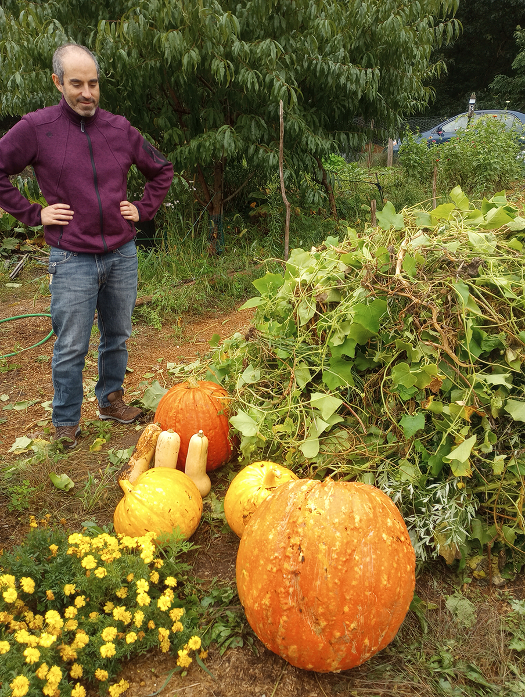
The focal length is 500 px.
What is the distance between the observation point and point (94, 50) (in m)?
5.18

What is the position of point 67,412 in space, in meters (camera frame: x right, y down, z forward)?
(-1.18, 0.38, 3.05)

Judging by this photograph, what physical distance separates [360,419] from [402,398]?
0.23 metres

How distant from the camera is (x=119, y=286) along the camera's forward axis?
3004 millimetres

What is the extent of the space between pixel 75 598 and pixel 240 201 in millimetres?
6553

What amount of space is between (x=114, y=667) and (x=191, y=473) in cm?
96

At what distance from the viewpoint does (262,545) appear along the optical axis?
1.71 m

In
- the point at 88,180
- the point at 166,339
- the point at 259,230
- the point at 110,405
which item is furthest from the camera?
the point at 259,230

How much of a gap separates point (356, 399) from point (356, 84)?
5063 mm

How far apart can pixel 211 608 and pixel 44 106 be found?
561cm

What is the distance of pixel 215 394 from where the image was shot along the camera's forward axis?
2.74 metres

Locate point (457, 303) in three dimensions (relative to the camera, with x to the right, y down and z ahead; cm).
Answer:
(81, -19, 209)

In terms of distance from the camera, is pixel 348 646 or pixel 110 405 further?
pixel 110 405

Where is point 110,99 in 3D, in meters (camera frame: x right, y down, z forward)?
(-1.69, -2.77, 5.59)

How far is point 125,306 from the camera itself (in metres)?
3.10

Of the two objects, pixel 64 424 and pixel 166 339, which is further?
pixel 166 339

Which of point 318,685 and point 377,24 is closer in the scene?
point 318,685

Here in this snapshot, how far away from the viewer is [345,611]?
1.58 m

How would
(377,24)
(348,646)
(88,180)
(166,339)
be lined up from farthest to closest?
1. (377,24)
2. (166,339)
3. (88,180)
4. (348,646)

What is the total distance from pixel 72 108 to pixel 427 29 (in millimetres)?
5774

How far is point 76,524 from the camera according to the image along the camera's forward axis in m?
2.36

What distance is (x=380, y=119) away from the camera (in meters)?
7.48

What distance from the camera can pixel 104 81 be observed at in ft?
17.5
